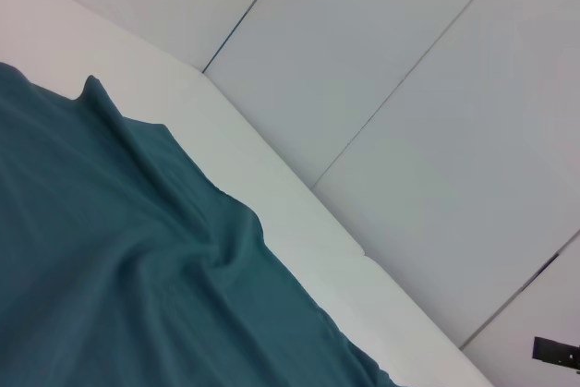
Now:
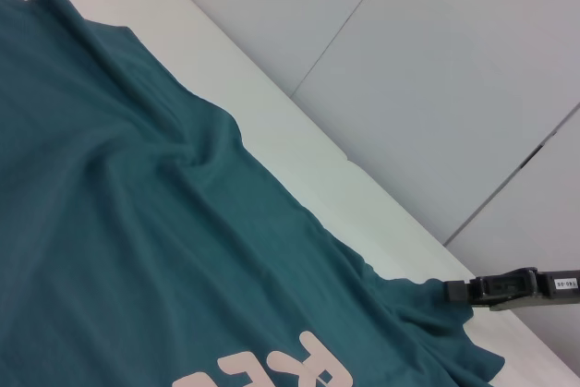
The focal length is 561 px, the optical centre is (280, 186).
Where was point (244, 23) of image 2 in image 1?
[270, 116]
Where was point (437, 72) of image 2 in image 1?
[455, 175]
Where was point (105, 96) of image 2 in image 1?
[139, 195]
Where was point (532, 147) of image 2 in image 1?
[549, 254]
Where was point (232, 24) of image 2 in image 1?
[258, 117]
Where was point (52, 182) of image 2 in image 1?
[88, 289]
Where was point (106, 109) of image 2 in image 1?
[139, 208]
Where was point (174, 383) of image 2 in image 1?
out of view
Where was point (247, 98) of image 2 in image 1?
[270, 191]
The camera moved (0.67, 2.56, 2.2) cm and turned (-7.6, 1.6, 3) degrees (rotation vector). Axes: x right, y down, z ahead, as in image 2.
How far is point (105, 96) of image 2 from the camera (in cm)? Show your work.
Match in image 1: (139, 195)
Lens distortion: small
With the camera's turn undone = (139, 195) rotated by (7.6, -1.6, -3) degrees = (120, 128)
Parallax in y = 128 - 96 = 32 px
Pixels from centre = 128 - 186 = -58 px
Depth = (focal length × move down - pixels from centre × move ahead) / parallax = (561 × 2.56 - (-58) × 2.2) / 32 = (1436.16 - (-127.6)) / 32 = 1563.76 / 32 = 48.9 cm
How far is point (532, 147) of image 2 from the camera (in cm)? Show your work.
Match in image 1: (549, 254)
Lens distortion: small
With the camera's turn undone = (549, 254) rotated by (7.6, -1.6, -3) degrees = (530, 165)
Parallax in y = 165 - 147 = 18 px
Pixels from centre = 165 - 186 = -21 px
Depth = (focal length × move down - pixels from centre × move ahead) / parallax = (561 × 2.56 - (-21) × 2.2) / 18 = (1436.16 - (-46.2)) / 18 = 1482.36 / 18 = 82.4 cm
